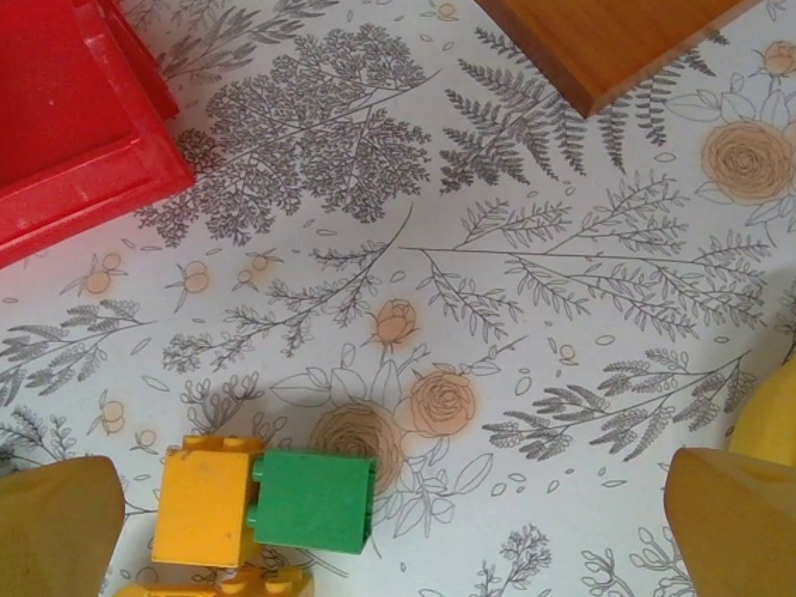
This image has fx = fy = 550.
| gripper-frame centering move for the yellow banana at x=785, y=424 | 0.14 m to the right, 0.06 m down |
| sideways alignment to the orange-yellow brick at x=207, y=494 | 0.07 m to the left |
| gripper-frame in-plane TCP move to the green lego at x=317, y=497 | 0.03 m to the left, 0.08 m down |
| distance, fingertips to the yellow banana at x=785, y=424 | 0.17 m |
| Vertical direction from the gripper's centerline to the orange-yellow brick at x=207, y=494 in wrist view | down |
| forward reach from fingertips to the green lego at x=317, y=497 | 0.07 m |
